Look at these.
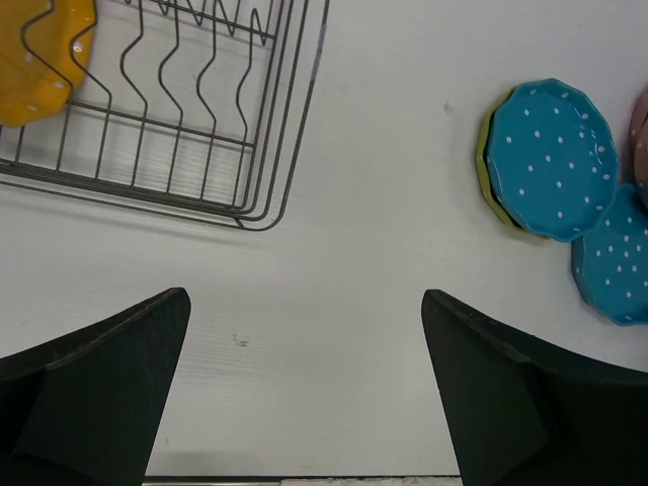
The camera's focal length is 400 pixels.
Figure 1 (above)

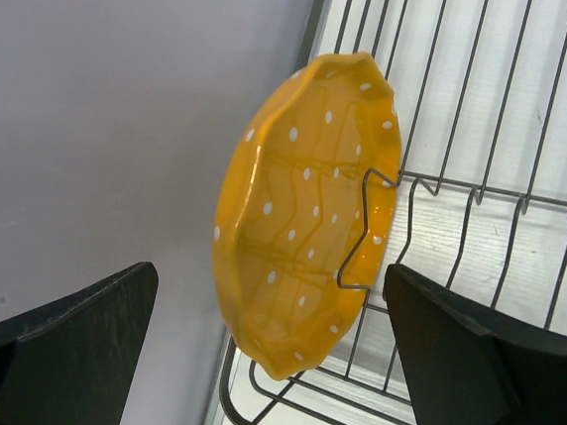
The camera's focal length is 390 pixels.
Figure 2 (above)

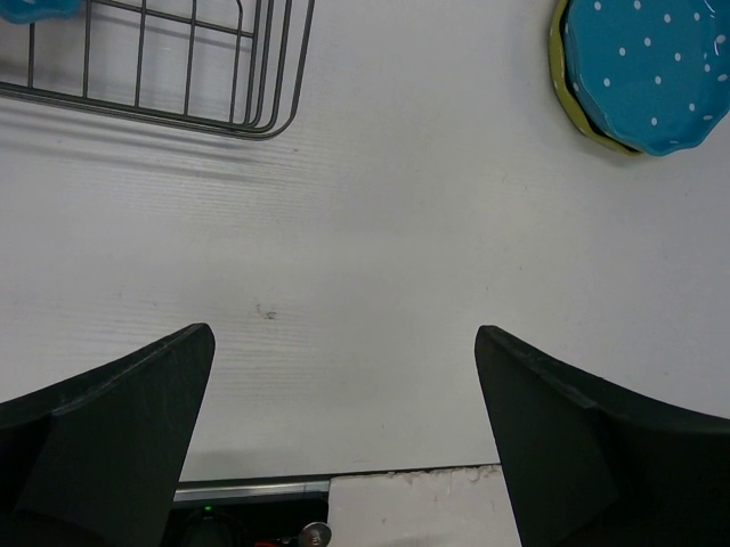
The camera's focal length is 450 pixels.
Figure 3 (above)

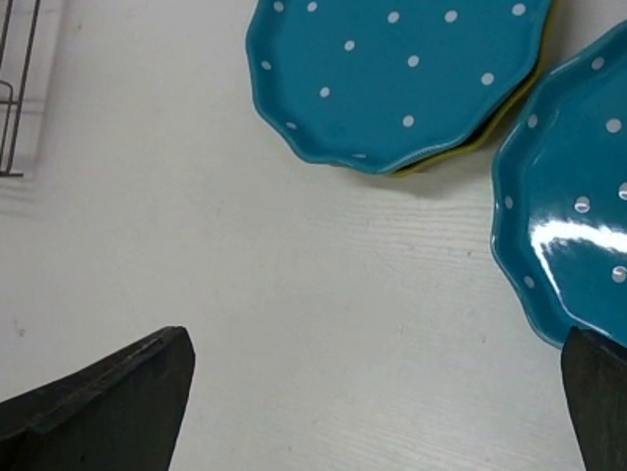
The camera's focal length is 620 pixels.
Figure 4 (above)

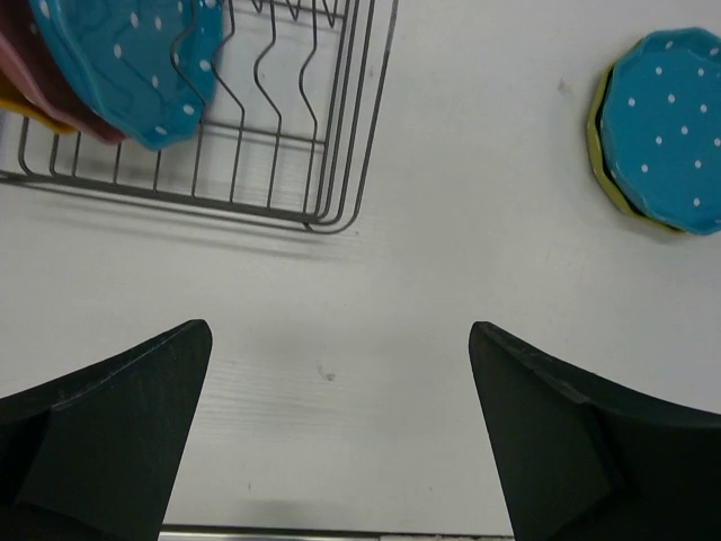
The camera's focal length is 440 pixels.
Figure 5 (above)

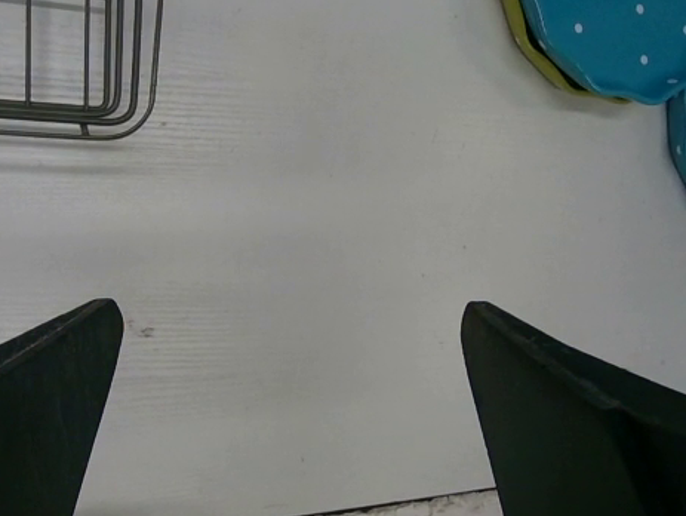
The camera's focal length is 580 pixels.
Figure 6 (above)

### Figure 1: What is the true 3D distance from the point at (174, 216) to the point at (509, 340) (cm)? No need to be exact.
35 centimetres

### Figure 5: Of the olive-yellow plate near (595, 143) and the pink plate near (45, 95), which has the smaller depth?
The pink plate

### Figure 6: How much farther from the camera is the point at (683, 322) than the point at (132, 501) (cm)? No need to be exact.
15 centimetres

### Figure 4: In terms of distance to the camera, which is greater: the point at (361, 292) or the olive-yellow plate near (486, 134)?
The point at (361, 292)

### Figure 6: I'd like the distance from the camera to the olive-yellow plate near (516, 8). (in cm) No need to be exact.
40 centimetres

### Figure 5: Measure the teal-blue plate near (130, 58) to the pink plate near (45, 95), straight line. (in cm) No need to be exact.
6 centimetres

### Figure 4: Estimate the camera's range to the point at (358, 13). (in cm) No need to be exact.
39 centimetres

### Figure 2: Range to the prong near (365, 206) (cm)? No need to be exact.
27 centimetres

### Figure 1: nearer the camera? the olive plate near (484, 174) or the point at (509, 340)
The point at (509, 340)

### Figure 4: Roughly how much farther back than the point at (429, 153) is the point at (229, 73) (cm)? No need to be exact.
14 centimetres

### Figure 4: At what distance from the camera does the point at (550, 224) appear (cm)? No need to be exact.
33 centimetres

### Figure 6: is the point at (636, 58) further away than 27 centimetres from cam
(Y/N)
Y

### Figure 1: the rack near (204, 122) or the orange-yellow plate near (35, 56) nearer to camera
The orange-yellow plate

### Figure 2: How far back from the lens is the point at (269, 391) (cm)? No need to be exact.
35 centimetres

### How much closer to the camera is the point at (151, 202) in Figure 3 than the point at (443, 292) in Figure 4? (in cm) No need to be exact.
5 centimetres

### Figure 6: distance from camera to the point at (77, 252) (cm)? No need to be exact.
34 centimetres

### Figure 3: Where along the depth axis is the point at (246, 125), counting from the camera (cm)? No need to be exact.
32 centimetres

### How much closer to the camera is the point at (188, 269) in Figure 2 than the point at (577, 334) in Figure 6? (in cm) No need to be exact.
17 centimetres

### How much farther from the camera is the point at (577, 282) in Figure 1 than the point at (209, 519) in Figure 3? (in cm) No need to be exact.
19 centimetres

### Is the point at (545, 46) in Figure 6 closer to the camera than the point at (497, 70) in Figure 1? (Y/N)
Y

